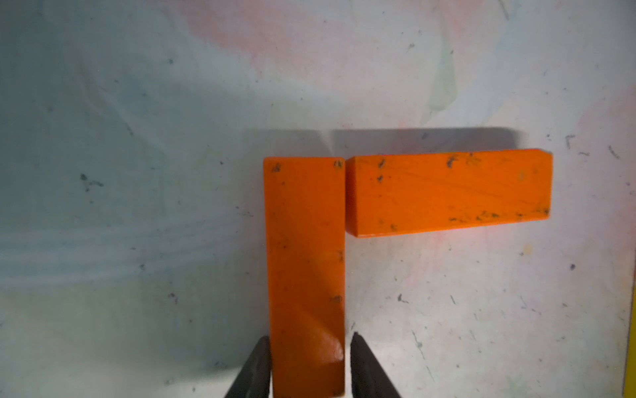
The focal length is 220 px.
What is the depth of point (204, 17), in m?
0.078
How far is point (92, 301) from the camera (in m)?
0.082
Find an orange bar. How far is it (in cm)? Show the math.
Location: (316, 295)
Edge pixels: (268, 277), (344, 277)
Size in pixels = 344 - 268 = 76 px
Real size ≈ 2.7 cm
Distance from the camera = focal length * real size / size in pixels = 220 * 2.7 / 76 = 7.8 cm
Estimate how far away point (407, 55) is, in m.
0.090
